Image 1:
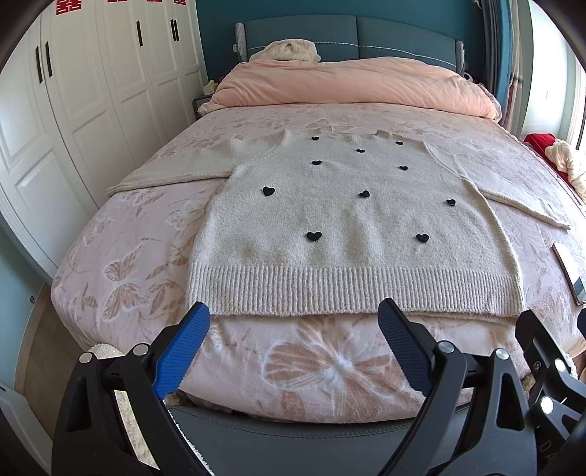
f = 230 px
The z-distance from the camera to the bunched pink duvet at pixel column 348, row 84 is 80.6cm.
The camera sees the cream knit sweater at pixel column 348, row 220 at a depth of 31.3cm.
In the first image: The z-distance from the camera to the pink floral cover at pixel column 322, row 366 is 19.1cm.
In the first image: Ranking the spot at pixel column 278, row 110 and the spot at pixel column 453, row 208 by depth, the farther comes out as the spot at pixel column 278, row 110.
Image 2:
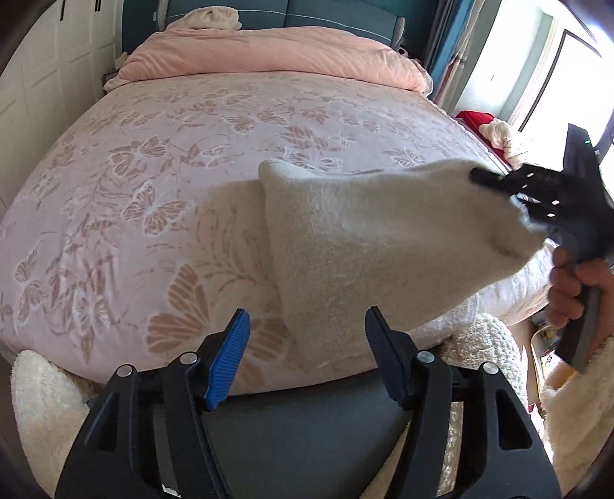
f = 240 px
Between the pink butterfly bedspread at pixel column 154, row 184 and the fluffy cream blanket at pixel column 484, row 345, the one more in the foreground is the fluffy cream blanket.
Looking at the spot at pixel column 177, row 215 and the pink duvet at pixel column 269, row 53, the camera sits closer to the spot at pixel column 177, row 215.
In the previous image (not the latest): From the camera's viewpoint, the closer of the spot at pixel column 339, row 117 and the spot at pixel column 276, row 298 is the spot at pixel column 276, row 298.
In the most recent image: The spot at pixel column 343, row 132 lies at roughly 50.7cm from the camera.
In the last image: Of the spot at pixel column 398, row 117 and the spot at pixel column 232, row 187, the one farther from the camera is the spot at pixel column 398, row 117.
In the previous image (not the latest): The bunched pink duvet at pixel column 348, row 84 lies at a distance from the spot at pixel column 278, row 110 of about 34.0cm.
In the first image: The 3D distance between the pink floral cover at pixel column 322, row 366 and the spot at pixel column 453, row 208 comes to 32.6cm.
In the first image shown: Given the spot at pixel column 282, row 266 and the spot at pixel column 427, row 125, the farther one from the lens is the spot at pixel column 427, row 125.
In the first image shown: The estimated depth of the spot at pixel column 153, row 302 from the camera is 24.1cm.
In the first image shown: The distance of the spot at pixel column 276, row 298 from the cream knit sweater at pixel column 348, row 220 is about 15.4cm.
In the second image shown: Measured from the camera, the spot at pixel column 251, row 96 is 56.7cm away.
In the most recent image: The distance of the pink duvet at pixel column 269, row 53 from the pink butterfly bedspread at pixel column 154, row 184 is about 84.1cm.
